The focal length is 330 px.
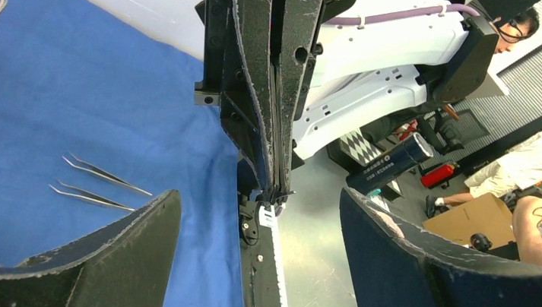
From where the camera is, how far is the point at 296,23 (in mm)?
179

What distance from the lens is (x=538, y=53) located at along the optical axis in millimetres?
3349

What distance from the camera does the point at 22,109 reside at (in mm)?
390

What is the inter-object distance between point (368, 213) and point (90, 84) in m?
0.494

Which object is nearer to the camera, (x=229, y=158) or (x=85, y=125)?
(x=85, y=125)

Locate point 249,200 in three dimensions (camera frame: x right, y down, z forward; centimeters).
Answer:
(-3.6, 7.9, 55.7)

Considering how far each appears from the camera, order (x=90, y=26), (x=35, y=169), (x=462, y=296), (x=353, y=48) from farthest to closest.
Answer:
1. (x=90, y=26)
2. (x=35, y=169)
3. (x=353, y=48)
4. (x=462, y=296)

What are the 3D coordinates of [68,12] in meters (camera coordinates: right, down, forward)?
(-0.335, -0.234, 0.532)

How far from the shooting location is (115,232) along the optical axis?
0.300 feet

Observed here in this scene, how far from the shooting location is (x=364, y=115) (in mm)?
461

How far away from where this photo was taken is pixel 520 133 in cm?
352.5

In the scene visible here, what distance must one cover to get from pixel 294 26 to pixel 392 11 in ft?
0.760

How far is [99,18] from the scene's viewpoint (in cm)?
57.6

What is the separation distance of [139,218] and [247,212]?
44.3cm

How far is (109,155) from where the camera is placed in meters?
0.436

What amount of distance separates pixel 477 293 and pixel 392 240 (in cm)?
3.4

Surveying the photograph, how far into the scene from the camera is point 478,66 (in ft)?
1.301

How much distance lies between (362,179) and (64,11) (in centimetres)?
71.3

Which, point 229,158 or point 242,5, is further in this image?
point 229,158

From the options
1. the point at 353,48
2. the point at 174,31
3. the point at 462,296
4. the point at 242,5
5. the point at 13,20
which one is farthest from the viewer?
the point at 174,31

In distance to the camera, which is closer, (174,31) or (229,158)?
(229,158)

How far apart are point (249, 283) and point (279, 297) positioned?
0.196 feet

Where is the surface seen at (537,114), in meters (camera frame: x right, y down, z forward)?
(2.767, -0.406, 3.444)
